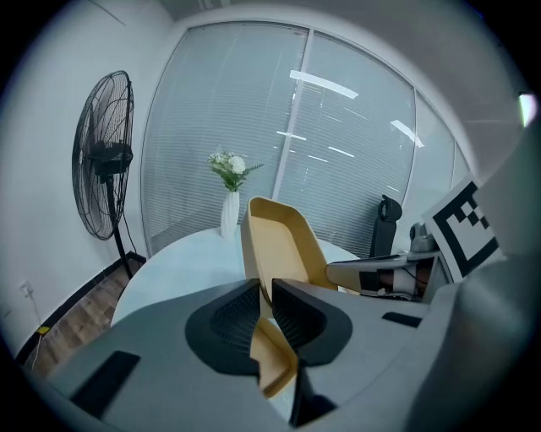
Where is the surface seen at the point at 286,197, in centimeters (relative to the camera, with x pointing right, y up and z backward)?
(11.2, 12.4, -81.4)

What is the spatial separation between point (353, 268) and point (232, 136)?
0.863 meters

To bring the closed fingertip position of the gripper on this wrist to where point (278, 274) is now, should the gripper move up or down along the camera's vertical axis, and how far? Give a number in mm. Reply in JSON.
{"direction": "down", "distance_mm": 25}

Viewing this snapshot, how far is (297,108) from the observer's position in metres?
0.638

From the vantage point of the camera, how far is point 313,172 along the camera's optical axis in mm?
765

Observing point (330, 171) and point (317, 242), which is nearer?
point (317, 242)

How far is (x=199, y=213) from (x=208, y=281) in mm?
664

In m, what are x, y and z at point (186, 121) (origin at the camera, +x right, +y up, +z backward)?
(-0.559, 0.643, -0.658)

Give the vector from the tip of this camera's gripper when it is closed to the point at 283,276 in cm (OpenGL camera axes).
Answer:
(1.2, -2.8, -5.1)

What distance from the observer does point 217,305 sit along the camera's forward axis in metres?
0.061

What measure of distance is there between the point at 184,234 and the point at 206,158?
2.018ft

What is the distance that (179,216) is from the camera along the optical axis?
0.858 m

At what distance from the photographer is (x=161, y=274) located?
0.268 metres

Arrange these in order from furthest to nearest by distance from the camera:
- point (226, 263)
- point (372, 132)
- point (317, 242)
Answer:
point (372, 132) → point (226, 263) → point (317, 242)

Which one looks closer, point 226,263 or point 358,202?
point 226,263

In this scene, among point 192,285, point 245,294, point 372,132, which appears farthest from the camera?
point 372,132

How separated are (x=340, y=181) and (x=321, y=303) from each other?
890 millimetres

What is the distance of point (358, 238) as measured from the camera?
2.959ft

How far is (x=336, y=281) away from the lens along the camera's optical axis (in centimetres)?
14.1

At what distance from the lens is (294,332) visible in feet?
0.235

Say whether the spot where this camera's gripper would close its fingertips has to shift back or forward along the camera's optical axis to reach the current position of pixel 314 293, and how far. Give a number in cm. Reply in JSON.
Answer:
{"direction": "back", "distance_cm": 3.3}

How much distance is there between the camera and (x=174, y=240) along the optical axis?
92.1 cm

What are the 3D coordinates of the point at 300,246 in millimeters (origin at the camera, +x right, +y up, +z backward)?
(52, -51, -202)

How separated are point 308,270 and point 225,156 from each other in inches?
17.29

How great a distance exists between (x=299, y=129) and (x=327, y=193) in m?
0.451

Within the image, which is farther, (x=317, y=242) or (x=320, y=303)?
(x=317, y=242)

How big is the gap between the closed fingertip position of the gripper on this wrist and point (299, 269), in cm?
8.3
